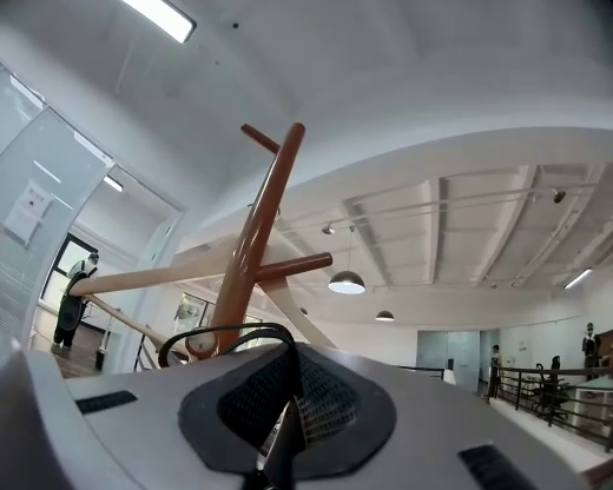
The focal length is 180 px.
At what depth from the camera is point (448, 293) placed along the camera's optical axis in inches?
180.68

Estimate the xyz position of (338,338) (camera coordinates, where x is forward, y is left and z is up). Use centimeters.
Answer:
(594.7, -121.4, -339.2)

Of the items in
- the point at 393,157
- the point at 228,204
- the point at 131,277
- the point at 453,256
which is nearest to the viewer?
the point at 131,277

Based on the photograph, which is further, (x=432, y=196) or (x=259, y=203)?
(x=432, y=196)

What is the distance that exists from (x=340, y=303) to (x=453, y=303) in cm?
371.7

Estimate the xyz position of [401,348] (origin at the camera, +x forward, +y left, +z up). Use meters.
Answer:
(4.828, -3.077, -3.237)

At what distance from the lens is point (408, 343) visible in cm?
480.4

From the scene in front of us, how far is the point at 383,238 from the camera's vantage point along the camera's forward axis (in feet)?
12.460

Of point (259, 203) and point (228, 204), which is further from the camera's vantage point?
point (228, 204)

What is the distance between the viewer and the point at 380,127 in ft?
3.037

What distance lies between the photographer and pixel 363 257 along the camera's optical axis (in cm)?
431.1

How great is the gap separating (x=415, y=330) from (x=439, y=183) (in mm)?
4708

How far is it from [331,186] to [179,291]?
5.492 meters

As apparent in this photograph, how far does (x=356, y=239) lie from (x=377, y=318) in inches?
97.23

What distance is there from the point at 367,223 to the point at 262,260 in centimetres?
358.8

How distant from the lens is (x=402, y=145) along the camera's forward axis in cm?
72.5

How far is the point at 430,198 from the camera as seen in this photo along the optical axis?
2593 mm

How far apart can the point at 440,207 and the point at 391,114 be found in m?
2.520

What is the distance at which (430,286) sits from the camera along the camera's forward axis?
4.934 m

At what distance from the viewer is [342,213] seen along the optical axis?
3.196 m

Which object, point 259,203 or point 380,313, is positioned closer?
point 259,203

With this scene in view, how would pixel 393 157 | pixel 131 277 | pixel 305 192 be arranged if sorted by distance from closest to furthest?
pixel 131 277 < pixel 393 157 < pixel 305 192

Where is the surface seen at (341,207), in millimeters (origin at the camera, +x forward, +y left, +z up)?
(3100, -614, 656)
